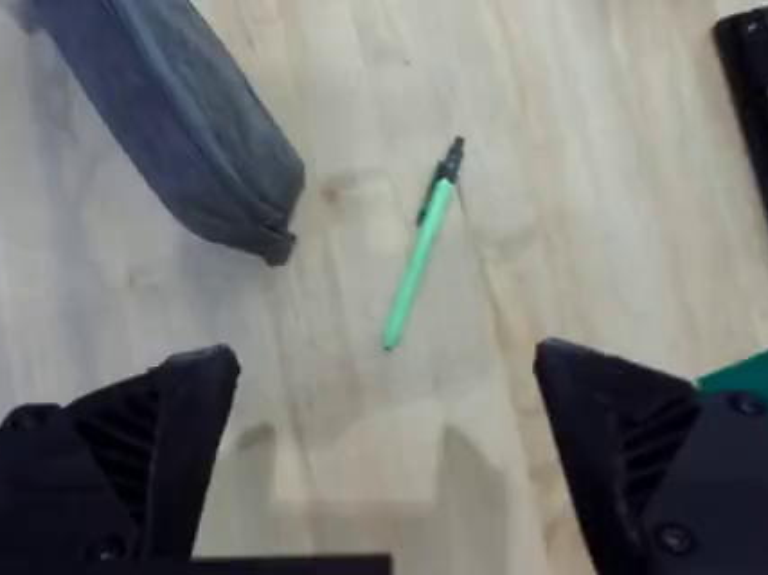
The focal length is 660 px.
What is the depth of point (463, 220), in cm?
42.6
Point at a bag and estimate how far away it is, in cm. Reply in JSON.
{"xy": [196, 132], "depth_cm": 31.8}
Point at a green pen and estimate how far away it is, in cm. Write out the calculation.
Pixel: (443, 180)
Endpoints: (385, 347), (460, 137)
Span in pixels = sqrt((460 - 385)^2 + (347 - 137)^2) = 223 px
Physical span ≈ 14.6 cm
Distance from the camera = focal length * physical span / span in pixels = 660 * 14.6 / 223 = 43.2 cm
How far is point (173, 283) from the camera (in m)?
0.390
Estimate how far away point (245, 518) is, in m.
0.374
